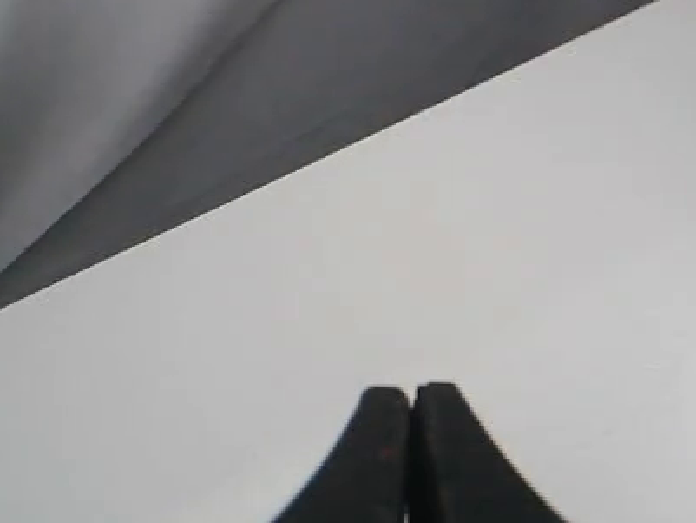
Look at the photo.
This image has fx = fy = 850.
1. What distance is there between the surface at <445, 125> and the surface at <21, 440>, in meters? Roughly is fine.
Just about 0.37 m.
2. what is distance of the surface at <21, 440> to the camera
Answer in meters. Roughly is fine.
The surface at <21, 440> sits about 0.56 m away.
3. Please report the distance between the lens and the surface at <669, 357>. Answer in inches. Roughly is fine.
18 in or so.
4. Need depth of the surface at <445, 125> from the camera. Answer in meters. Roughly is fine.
The depth is 0.67 m.
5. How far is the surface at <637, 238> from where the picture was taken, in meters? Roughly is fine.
Roughly 0.53 m from the viewpoint.
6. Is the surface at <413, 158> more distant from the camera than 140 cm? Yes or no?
no
